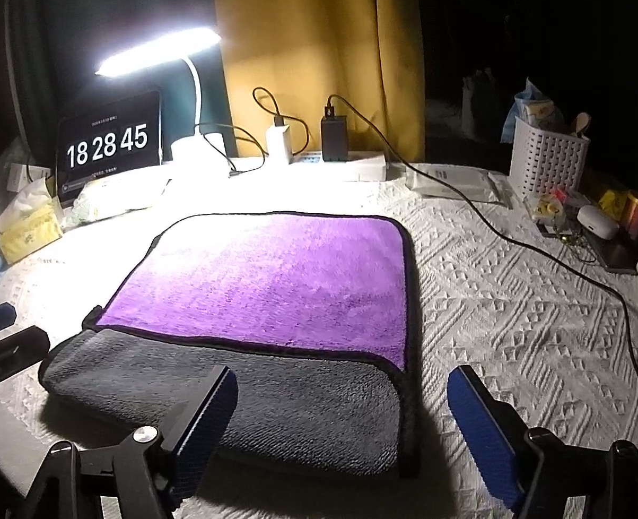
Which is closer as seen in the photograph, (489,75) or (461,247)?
(461,247)

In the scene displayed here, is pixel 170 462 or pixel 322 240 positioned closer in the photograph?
pixel 170 462

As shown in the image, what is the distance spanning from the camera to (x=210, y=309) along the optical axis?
0.277 m

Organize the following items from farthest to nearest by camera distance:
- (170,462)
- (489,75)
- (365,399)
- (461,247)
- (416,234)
1. (489,75)
2. (416,234)
3. (461,247)
4. (365,399)
5. (170,462)

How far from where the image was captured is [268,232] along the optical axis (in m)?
0.372

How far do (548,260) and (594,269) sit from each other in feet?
0.210

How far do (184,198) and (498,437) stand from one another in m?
0.498

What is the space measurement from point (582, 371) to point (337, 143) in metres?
0.425

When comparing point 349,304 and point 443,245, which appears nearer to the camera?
point 349,304

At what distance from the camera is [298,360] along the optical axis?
22.0cm

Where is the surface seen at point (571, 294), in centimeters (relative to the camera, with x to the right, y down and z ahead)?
(24.9, 3.1, 25.3)

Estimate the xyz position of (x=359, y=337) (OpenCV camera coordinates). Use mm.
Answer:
(30, 59, 240)

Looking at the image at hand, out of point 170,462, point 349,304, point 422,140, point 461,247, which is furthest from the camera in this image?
point 422,140

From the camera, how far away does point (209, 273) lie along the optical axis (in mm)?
317

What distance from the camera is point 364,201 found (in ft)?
1.410

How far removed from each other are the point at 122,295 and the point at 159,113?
385 mm

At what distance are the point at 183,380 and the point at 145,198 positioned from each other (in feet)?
1.132

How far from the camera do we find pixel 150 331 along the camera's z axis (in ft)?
0.841

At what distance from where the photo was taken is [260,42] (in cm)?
43.3

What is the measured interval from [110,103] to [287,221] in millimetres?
471

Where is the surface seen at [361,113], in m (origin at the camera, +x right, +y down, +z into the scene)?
(0.064, -0.234, 0.486)

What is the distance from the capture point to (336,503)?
5.72 inches

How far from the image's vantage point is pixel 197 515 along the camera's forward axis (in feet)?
0.456
